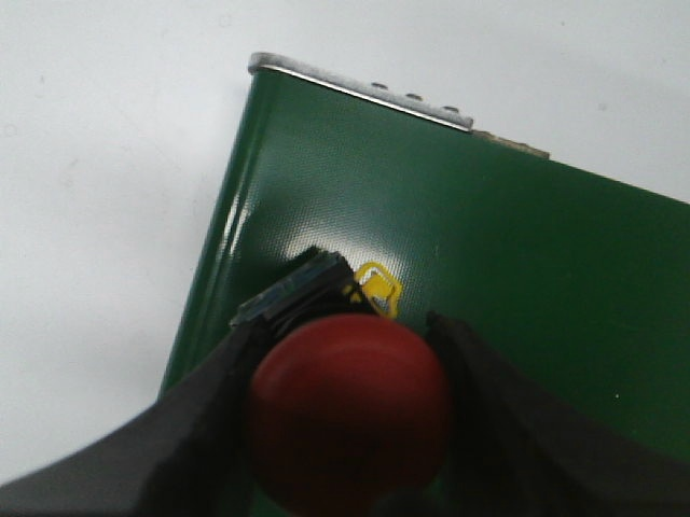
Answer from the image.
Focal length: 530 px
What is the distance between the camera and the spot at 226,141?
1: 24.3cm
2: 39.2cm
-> 1
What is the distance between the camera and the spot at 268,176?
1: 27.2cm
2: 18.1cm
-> 2
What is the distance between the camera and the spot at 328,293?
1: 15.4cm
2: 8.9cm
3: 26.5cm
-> 1
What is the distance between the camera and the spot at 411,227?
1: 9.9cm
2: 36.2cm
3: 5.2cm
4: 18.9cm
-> 4
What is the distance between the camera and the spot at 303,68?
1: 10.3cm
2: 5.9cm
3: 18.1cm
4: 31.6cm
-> 3
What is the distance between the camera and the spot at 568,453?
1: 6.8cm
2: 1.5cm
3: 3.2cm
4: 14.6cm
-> 1
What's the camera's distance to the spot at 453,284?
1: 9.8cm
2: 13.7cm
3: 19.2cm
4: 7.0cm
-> 3
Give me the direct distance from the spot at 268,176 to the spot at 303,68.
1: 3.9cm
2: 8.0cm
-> 1
